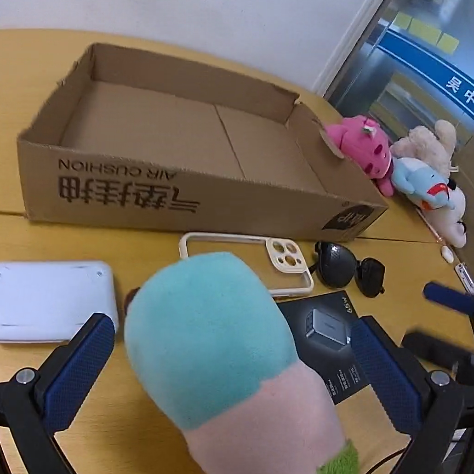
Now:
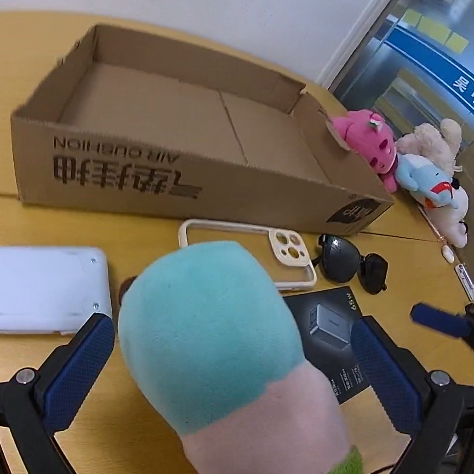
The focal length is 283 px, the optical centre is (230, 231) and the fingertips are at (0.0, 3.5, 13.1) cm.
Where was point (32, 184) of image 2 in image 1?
[39, 203]
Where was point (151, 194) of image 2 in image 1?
[152, 210]
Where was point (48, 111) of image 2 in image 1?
[51, 133]
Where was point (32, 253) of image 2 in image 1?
[42, 267]
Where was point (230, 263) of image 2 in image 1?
[227, 273]
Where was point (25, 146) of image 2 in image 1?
[32, 168]
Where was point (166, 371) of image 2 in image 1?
[169, 372]
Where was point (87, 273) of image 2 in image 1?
[94, 285]
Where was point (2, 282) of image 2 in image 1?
[14, 296]
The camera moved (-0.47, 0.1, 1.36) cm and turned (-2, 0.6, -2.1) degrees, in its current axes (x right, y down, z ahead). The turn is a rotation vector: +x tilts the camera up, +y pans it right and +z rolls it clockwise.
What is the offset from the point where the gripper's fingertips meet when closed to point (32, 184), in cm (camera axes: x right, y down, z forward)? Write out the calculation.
In image 1: (39, 203)
Lens distortion: too large to triangulate
Depth by eye ≈ 19.3 cm
Right of the camera ≈ -16.6 cm
Down from the camera ≈ -4.0 cm
Offset = (right, down, depth) − fingertips = (-16.6, -4.0, 19.3) − (0.0, 3.5, 13.1) = (-16.6, -7.5, 6.2) cm
Between the fingers? no
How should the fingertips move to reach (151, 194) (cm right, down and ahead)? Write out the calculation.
In image 1: (152, 210)
Lens distortion: small
Without the rotation = (152, 210) rotated by (2, -0.6, 2.1) degrees = (150, 197)
Disparity in y = 197 − 194 = 3 px, too small to triangulate
Depth by eye ≈ 23.8 cm
Right of the camera ≈ -6.9 cm
Down from the camera ≈ -3.2 cm
Offset = (right, down, depth) − fingertips = (-6.9, -3.2, 23.8) − (0.0, 3.5, 13.1) = (-6.9, -6.7, 10.7) cm
Between the fingers? no
